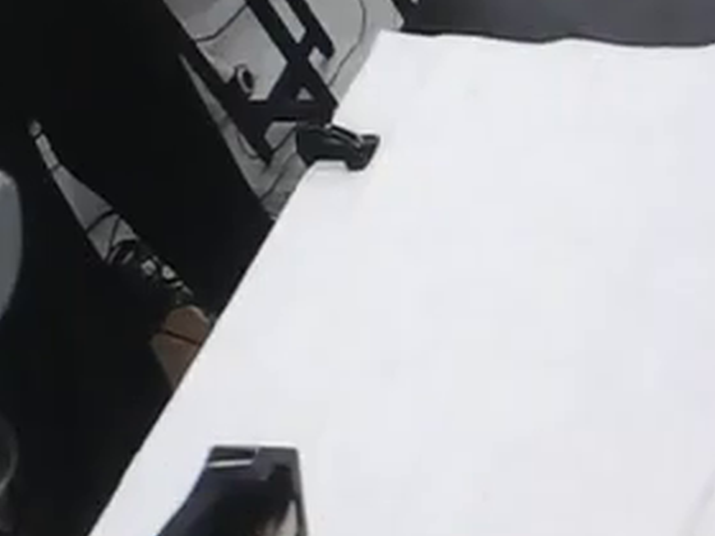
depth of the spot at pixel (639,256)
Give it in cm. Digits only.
53.6
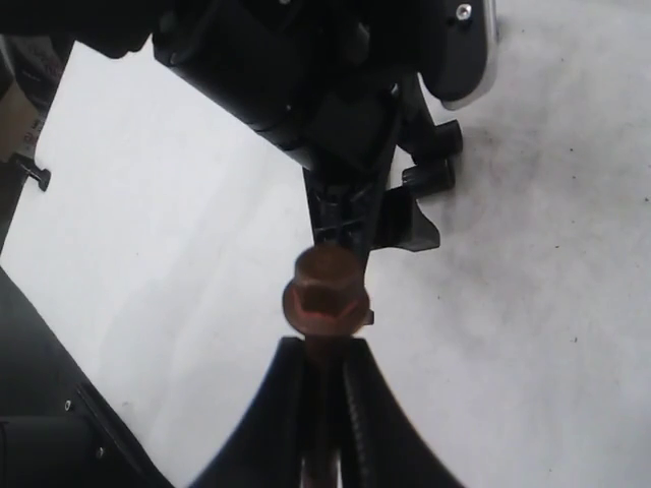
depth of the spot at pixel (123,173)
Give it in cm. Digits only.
50.8
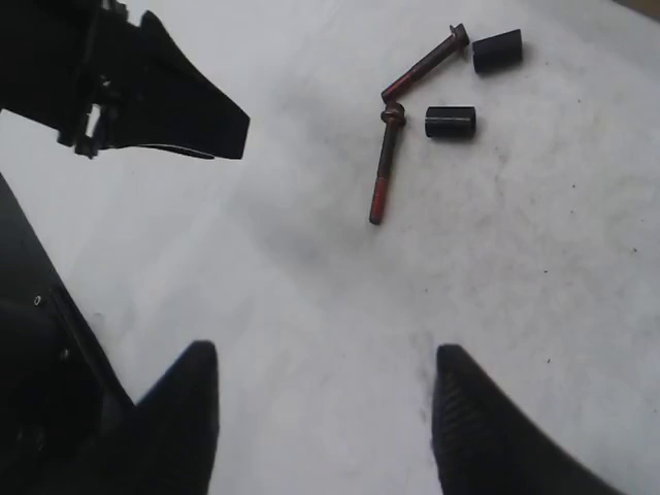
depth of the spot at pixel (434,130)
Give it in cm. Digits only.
33.4
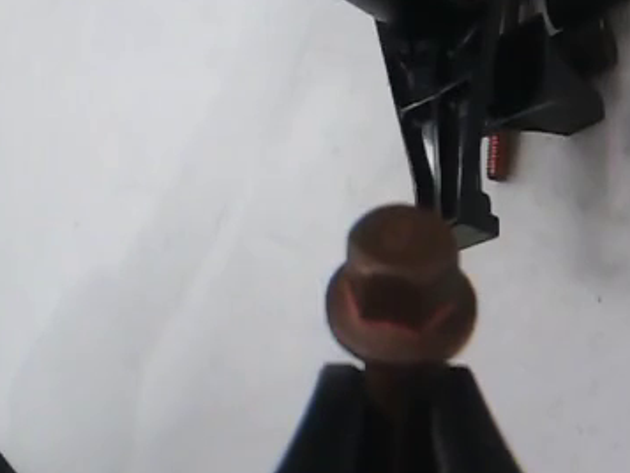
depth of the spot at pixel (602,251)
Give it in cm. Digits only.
31.2
